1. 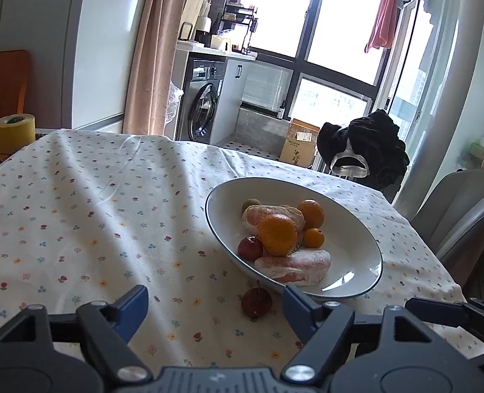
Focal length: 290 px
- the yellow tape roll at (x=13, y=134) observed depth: 35cm
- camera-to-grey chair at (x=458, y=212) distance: 94cm
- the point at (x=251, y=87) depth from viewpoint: 280cm
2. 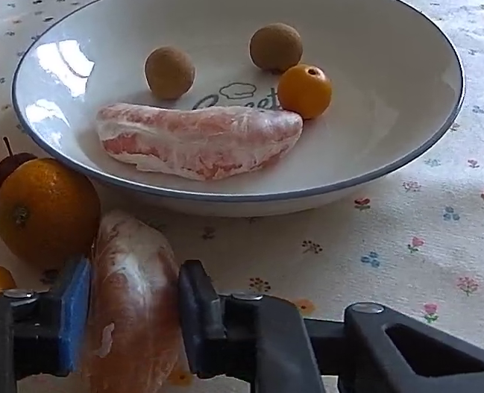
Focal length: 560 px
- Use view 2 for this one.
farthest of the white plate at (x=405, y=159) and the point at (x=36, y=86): the point at (x=36, y=86)
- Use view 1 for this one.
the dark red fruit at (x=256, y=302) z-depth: 22cm
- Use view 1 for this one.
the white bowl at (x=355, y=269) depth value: 30cm
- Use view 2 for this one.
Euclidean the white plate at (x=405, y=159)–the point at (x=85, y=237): 11cm
